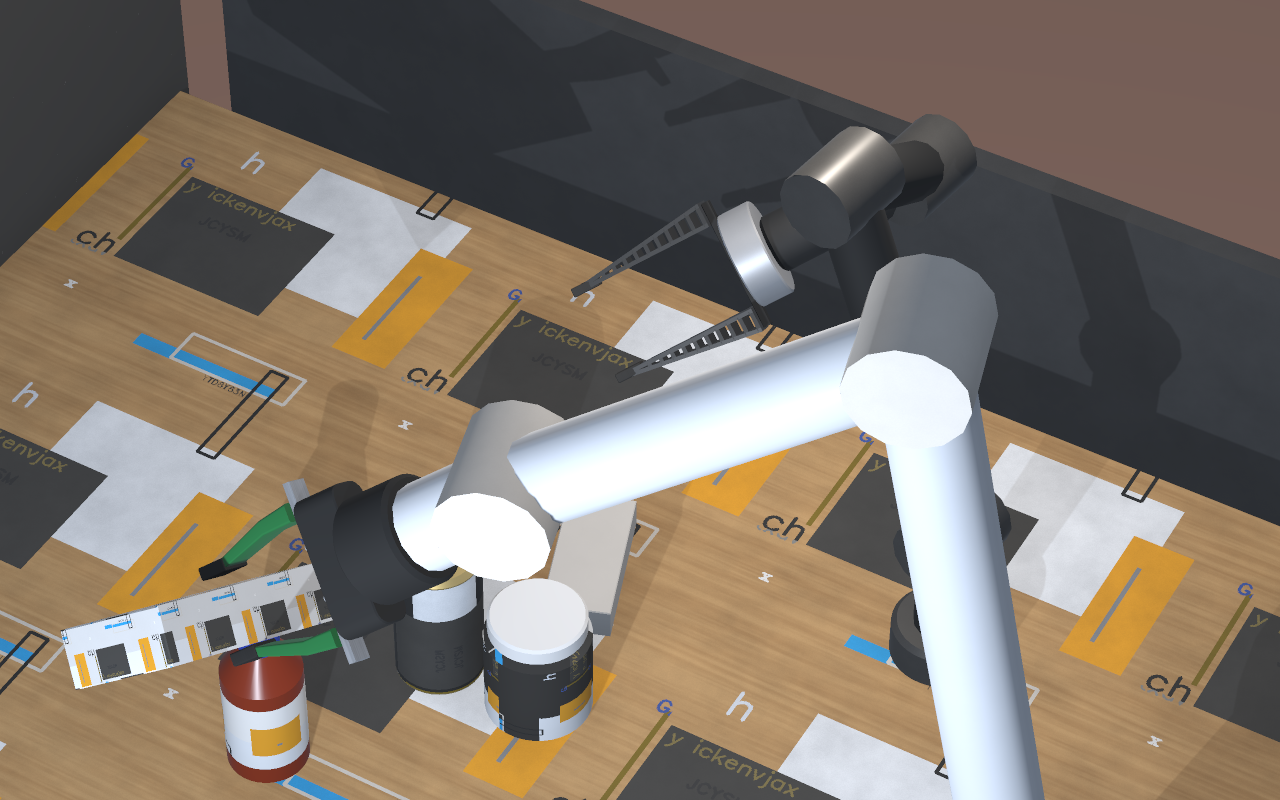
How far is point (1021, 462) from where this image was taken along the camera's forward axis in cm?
297.8

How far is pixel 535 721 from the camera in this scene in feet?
9.023

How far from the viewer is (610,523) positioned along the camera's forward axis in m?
2.892

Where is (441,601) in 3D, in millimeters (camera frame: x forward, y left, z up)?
(2727, 141, -144)

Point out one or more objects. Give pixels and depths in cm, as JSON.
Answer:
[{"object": "jar", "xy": [538, 660], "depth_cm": 270.8}, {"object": "bottle", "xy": [265, 716], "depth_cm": 269.2}]

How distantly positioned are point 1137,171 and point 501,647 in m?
1.725

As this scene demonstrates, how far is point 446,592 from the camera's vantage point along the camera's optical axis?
2722mm

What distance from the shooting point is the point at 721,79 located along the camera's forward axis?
307.9cm

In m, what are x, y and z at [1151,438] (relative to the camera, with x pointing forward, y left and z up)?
(3.085, -0.412, -0.031)

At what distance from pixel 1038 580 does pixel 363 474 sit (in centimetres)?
52.5

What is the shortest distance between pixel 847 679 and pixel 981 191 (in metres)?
0.432

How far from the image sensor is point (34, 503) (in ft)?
9.635

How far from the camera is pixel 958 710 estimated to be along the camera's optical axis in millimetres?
2328

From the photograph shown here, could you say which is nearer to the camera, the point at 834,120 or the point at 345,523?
the point at 345,523

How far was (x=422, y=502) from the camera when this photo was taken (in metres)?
2.349

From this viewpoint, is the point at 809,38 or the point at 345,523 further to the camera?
the point at 809,38

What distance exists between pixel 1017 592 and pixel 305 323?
62.3 cm
